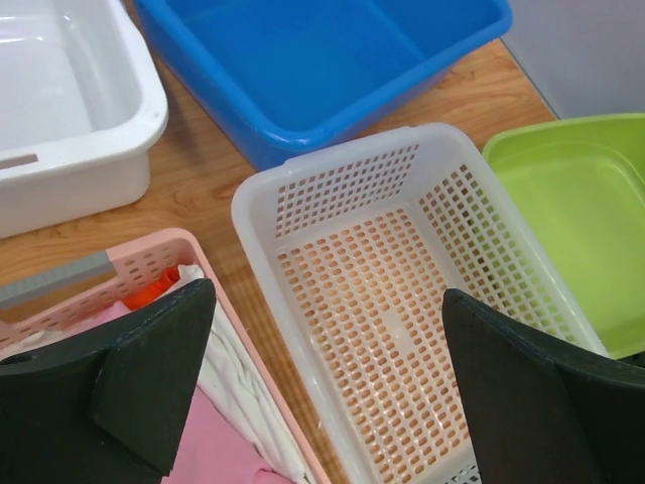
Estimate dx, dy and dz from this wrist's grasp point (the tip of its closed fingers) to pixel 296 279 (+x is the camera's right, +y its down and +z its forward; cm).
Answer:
(-3.3, 1.8, 26.7)

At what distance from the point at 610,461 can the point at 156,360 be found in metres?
0.10

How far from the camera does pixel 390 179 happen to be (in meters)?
0.43

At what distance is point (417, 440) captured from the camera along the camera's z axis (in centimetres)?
38.2

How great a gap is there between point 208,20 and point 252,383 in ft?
1.52

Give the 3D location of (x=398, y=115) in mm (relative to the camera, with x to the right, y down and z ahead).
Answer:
(97, -180, 543)

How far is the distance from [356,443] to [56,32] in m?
0.55

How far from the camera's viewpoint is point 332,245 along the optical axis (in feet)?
1.45

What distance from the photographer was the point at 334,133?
352mm

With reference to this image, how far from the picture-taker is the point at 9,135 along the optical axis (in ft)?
1.28

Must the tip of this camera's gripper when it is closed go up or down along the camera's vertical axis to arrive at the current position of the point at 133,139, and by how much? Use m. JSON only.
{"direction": "up", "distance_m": 0.091}

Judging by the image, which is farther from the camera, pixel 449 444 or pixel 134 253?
pixel 449 444

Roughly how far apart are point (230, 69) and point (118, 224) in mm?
242

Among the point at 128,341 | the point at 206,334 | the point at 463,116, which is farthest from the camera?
the point at 463,116

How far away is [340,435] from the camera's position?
27.4 cm

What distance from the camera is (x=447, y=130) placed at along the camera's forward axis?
408 millimetres

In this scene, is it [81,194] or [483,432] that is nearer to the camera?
[483,432]

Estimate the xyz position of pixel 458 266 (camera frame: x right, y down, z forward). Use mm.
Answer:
(152, 25, 461)

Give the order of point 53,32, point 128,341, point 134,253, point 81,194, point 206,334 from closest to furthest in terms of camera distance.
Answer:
point 128,341 → point 206,334 → point 134,253 → point 81,194 → point 53,32

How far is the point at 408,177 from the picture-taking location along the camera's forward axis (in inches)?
17.76

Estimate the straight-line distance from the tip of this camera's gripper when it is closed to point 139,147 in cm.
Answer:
19.8

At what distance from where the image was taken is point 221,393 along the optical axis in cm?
29.3

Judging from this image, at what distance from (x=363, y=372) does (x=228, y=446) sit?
0.510 feet

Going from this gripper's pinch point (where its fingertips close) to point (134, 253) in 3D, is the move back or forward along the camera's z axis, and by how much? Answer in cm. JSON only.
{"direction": "forward", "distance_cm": 13.9}

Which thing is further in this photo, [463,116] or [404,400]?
[463,116]

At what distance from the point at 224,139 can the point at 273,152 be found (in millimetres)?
114

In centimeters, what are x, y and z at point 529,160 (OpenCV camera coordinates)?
(28.2, -11.9, 54.7)
